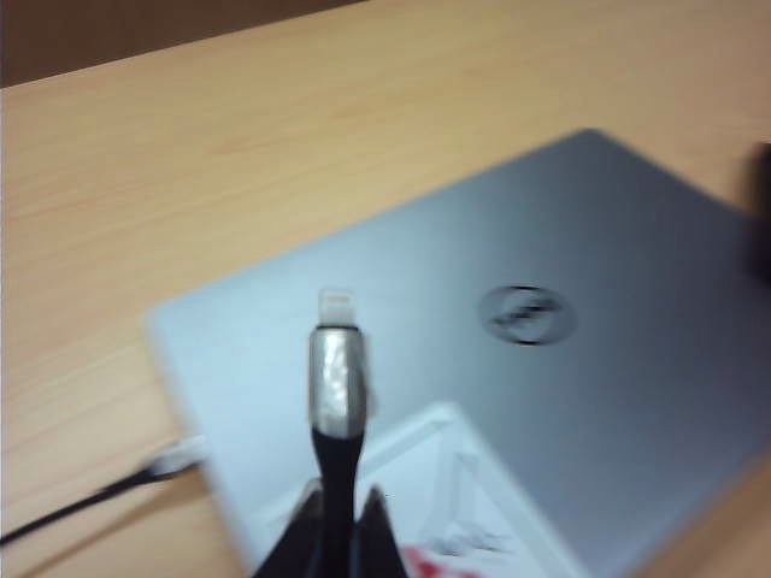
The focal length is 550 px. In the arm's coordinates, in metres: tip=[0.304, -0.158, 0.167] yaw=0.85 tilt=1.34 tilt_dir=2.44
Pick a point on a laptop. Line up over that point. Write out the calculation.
Laptop: at (566, 295)
Where the gripper would land: (342, 509)
Offset right in the image: about 0.090 m
Offset up in the image: about 0.167 m
Image right, in the arm's axes = (cos(yaw), sin(yaw)) = (cos(0.85), sin(0.85)) = (0.660, 0.751)
Image up, in the arm's axes = (-sin(yaw), cos(yaw)) = (-0.751, 0.660)
Move = offset right * image right + offset up * image up = 0.090 * (0.660, 0.751) + 0.167 * (-0.751, 0.660) = (-0.066, 0.178) m
Goal = tip + move = (0.304, -0.158) + (-0.066, 0.178) = (0.238, 0.020) m
Length of the move = sqrt((-0.066)^2 + 0.178^2) = 0.190 m
Lined up to begin with (within 0.02 m)? 0.190 >= 0.02, so no
